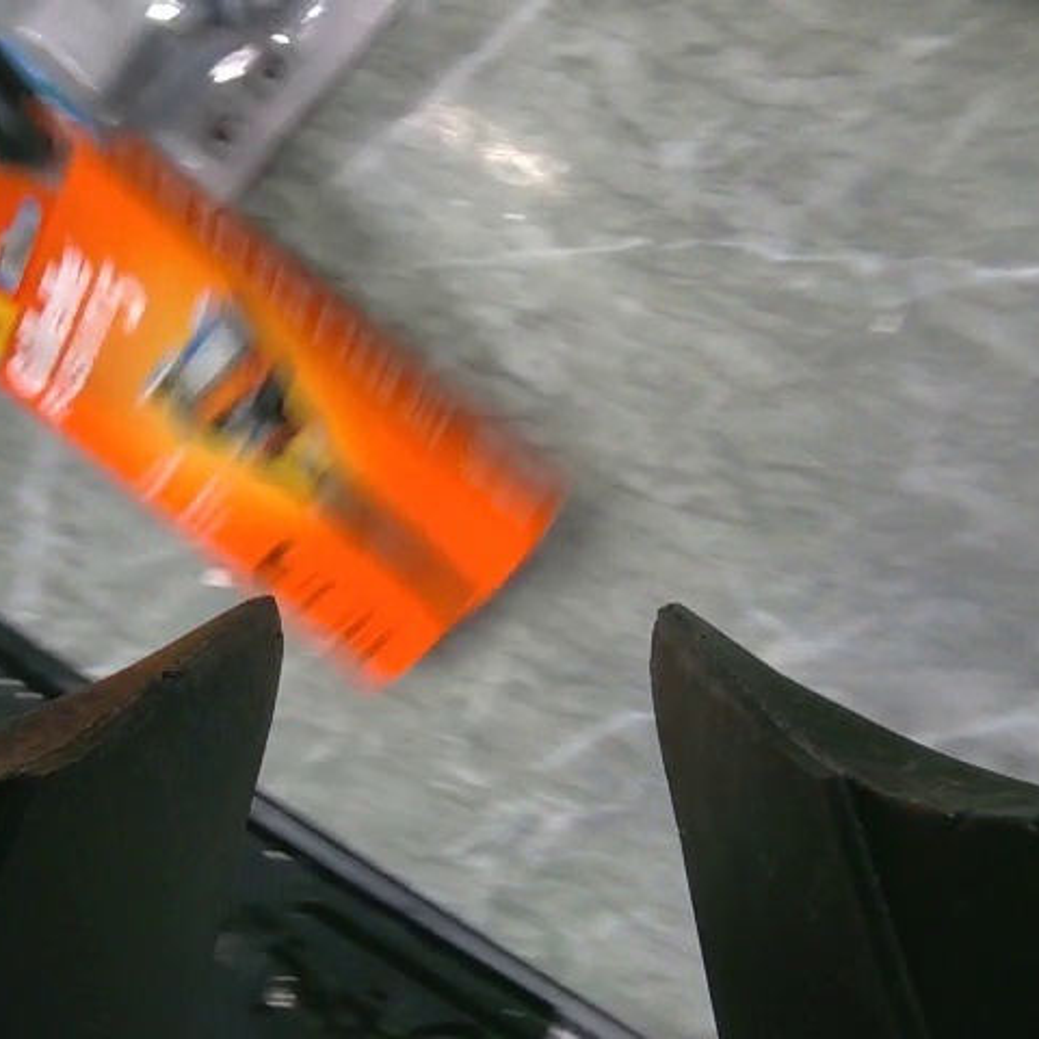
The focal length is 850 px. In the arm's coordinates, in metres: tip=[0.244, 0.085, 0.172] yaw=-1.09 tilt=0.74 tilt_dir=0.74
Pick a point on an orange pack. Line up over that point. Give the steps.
Orange pack: at (178, 347)
Where the gripper would land: (585, 492)
Gap right in the image ≈ -0.121 m
Gap up in the image ≈ 0.051 m
Image right, in the arm's axes = (cos(yaw), sin(yaw)) = (cos(-1.09), sin(-1.09)) = (0.462, -0.887)
Image up, in the arm's axes = (-sin(yaw), cos(yaw)) = (0.887, 0.462)
Move = gap right · image right + gap up · image up = -0.121 · (0.462, -0.887) + 0.051 · (0.887, 0.462) = (-0.011, 0.131) m
Goal = tip + move = (0.244, 0.085) + (-0.011, 0.131) = (0.233, 0.216) m
Distance to move = √((-0.011)² + 0.131²) = 0.131 m
Lined up to begin with (within 0.02 m)? 0.131 ≥ 0.02, so no
